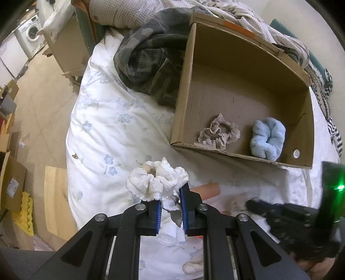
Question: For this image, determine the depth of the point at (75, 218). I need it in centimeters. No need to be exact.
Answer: Close to 15 centimeters.

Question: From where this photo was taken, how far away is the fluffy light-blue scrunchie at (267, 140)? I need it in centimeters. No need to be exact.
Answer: About 21 centimeters.

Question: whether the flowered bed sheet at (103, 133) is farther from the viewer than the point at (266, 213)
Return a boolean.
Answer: true

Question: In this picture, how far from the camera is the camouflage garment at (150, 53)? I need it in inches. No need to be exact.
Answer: Approximately 8 inches.

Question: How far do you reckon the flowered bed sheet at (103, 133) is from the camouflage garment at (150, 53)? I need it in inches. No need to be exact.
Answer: The distance is about 7 inches.

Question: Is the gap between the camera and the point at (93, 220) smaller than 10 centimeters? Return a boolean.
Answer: true

